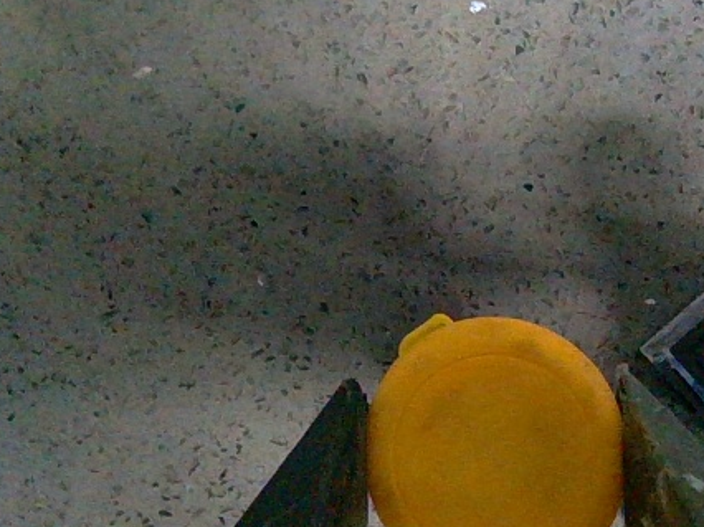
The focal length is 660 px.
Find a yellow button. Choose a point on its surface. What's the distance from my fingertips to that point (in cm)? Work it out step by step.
Where the fingertips would meet: pixel (481, 401), depth ≈ 10.2 cm
Yellow button: pixel (496, 451), depth ≈ 9.2 cm
Forward = object depth − fingertip depth = 9.2 − 10.2 = -1.0 cm
Right of the fingertips ≈ 0.1 cm
Down from the fingertips ≈ 0.5 cm
Straight-line distance = √(forward² + right² + down²) = √((-1.0)² + 0.1² + 0.5²) = 1.1 cm
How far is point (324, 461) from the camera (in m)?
0.077
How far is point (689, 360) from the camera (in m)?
0.141
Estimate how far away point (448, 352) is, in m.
0.096
